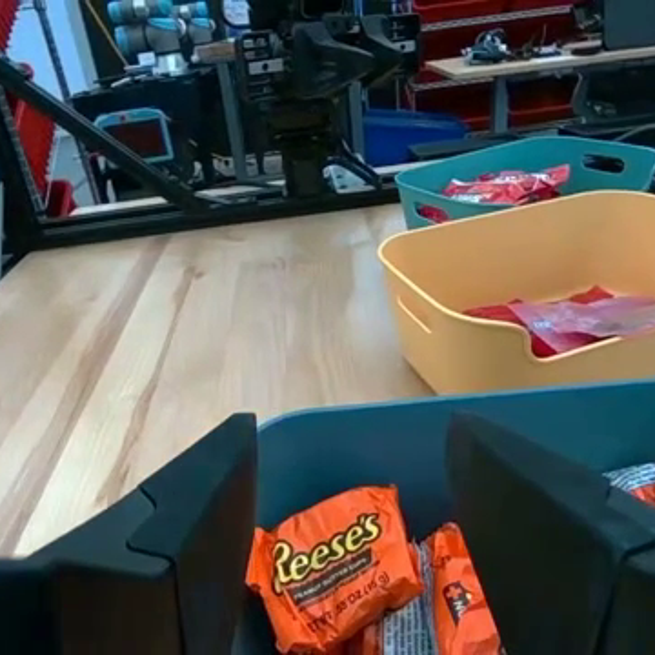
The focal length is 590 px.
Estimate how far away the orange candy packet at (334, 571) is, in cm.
20.0
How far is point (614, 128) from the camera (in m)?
2.537
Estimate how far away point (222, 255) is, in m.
0.636
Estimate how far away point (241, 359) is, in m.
0.437
